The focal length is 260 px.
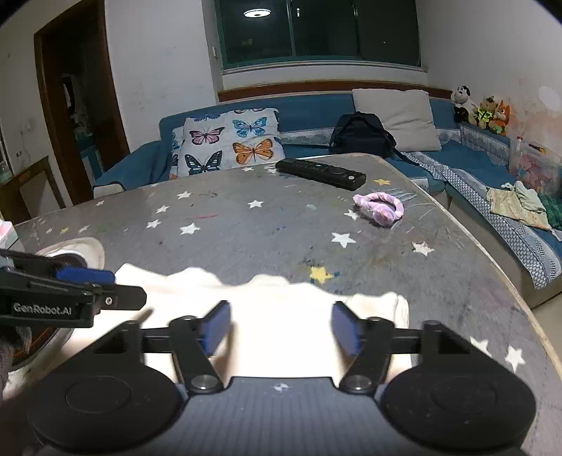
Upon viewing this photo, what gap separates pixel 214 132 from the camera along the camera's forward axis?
4.548ft

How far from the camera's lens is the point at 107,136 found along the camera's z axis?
1941 mm

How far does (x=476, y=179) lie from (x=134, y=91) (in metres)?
2.344

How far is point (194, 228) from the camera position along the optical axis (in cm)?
33.1

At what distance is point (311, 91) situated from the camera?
182.6cm

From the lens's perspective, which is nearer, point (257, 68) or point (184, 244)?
point (184, 244)

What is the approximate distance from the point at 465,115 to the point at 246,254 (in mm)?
2161

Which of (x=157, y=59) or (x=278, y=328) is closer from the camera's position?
(x=278, y=328)

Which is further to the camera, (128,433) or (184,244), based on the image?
(184,244)

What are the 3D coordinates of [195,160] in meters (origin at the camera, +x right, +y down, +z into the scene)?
(-0.471, -0.455, 1.347)

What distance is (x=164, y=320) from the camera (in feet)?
0.547

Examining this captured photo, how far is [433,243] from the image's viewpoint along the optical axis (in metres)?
0.254

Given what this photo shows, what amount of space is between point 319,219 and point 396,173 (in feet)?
0.668

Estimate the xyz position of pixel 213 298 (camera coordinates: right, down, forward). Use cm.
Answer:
(-5.1, 4.3, 19.3)

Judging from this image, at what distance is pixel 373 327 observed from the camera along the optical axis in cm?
8.6

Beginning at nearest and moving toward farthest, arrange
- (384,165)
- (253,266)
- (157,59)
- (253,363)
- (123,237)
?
(253,363) → (253,266) → (123,237) → (384,165) → (157,59)

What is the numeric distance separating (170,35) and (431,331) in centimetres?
213.2

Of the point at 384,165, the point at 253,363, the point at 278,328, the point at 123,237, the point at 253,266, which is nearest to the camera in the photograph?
the point at 253,363

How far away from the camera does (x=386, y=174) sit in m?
0.414

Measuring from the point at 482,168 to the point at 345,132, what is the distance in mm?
900

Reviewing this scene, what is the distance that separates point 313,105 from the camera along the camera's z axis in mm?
1558

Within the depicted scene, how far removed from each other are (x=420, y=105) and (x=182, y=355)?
2016 millimetres

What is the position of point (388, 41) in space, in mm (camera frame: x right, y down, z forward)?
(1106, -2067, 1910)
